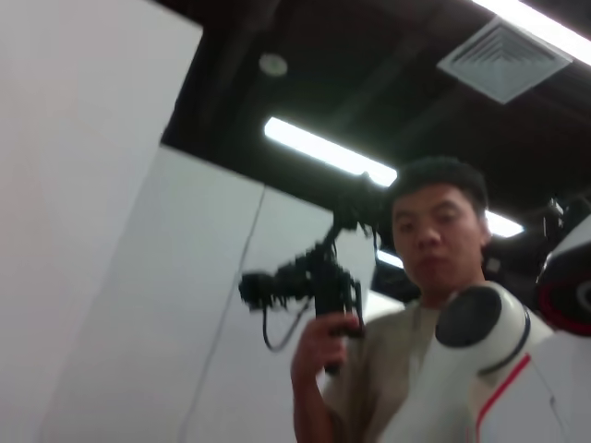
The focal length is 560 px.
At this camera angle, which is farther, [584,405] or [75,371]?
[75,371]

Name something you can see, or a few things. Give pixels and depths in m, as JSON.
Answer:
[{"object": "person", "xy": [429, 278], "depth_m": 0.906}]

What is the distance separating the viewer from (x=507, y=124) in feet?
10.903

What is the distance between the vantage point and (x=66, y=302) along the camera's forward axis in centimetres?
75.1

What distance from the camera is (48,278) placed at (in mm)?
745

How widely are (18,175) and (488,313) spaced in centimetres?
60.8

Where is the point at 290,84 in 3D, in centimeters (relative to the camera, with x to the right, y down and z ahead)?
(0.6, -82.5, 331.7)

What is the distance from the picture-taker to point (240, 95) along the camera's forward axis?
3400 millimetres

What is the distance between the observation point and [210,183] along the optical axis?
1.418 meters

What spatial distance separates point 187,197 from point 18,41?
0.637 m

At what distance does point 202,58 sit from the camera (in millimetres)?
3151

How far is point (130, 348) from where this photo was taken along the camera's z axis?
1220 mm

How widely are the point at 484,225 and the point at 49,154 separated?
0.676 metres

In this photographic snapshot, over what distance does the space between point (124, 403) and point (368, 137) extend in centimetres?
283.6

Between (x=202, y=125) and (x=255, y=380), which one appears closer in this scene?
(x=255, y=380)

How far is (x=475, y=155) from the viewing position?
371.1 centimetres

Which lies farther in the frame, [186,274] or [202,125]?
[202,125]

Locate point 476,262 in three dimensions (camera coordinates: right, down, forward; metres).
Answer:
(0.302, 0.062, 0.910)
